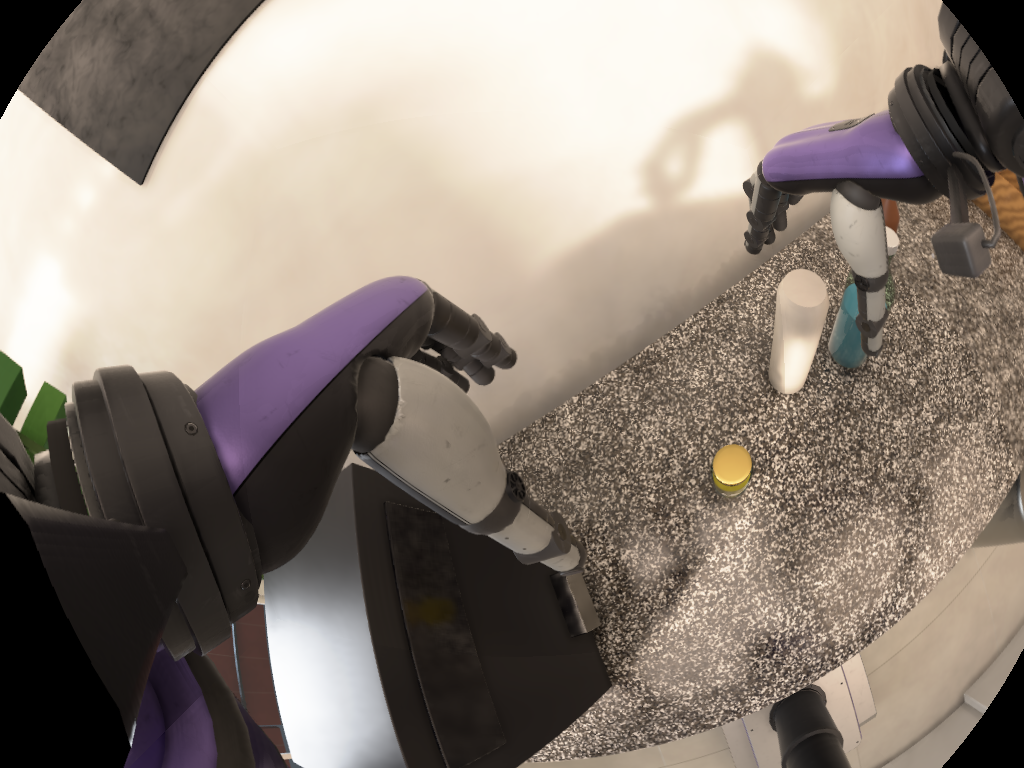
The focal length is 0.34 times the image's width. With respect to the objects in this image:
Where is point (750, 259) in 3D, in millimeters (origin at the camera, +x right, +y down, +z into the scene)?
(628, -328, 724)

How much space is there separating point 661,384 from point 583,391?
0.582 ft

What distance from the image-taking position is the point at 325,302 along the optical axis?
0.520m

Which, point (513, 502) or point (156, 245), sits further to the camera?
point (156, 245)

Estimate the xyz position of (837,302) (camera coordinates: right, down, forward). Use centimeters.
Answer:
(67.4, -16.9, 48.0)

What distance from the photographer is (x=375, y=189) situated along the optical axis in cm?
41.4

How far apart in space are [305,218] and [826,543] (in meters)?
0.960

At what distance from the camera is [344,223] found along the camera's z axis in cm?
43.5

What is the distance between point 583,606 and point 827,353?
2.140 ft

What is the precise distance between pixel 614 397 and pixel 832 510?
0.498m

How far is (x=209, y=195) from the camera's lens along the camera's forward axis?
0.311m

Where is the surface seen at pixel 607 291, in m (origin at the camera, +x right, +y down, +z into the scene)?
(0.199, -0.193, 0.689)

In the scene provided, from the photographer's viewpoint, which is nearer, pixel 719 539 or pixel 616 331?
pixel 719 539

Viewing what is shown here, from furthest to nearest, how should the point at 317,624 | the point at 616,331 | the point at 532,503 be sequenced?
the point at 616,331 → the point at 317,624 → the point at 532,503

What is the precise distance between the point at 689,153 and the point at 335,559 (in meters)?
0.810

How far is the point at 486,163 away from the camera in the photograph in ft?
1.422

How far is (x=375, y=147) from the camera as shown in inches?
14.48

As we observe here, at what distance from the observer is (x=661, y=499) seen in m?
0.570

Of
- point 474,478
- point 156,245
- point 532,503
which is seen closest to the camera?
point 474,478

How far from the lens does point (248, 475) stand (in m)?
0.069

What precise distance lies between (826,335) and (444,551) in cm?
76.6

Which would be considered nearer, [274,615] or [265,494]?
[265,494]

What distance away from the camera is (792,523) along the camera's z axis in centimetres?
41.2
